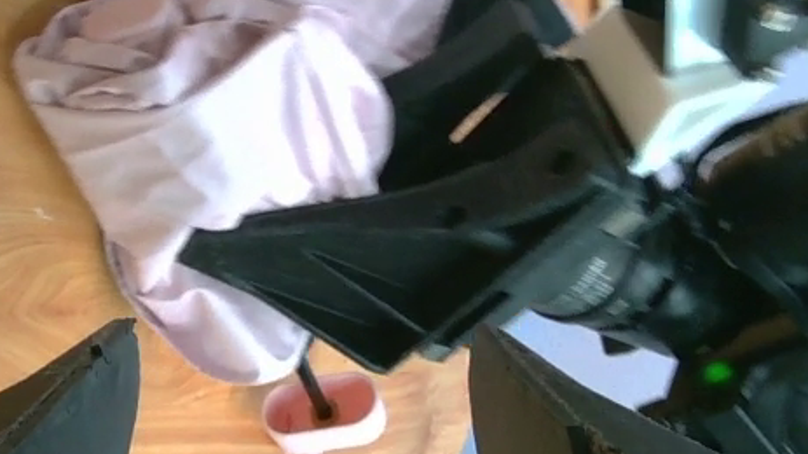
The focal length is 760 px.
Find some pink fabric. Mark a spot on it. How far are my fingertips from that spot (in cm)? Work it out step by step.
Where the fingertips would meet: at (301, 328), depth ≈ 14.9 cm
Pink fabric: at (199, 75), depth ≈ 18.6 cm
Ahead = object depth − fingertip depth = 18.6 − 14.9 = 3.7 cm
Right of the fingertips ≈ -2.5 cm
Down from the fingertips ≈ -5.8 cm
Distance = √(ahead² + right² + down²) = √(3.7² + (-2.5)² + (-5.8)²) = 7.3 cm
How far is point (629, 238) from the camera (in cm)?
23.9
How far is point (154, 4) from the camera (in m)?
0.19
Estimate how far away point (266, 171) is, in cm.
20.3
